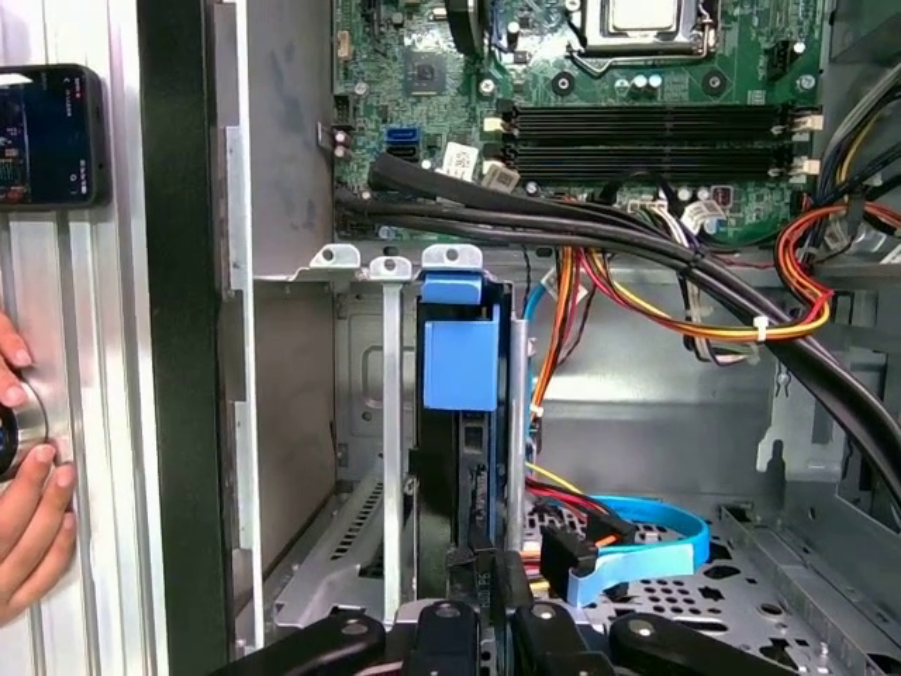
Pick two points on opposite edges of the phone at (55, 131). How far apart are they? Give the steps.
Real span ≈ 8.0 cm
Opposite edges: (55, 64), (55, 207)
Span in pixels = 207 - 64 = 143 px
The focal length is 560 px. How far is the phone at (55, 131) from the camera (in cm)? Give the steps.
Depth = focal length * real span / span in pixels = 560 * 8.0 / 143 = 31.3 cm
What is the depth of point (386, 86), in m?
0.293
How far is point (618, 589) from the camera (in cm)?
23.2
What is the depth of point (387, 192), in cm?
29.3
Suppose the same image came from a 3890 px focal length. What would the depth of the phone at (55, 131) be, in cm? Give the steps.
Depth = focal length * real span / span in pixels = 3890 * 8.0 / 143 = 217.6 cm
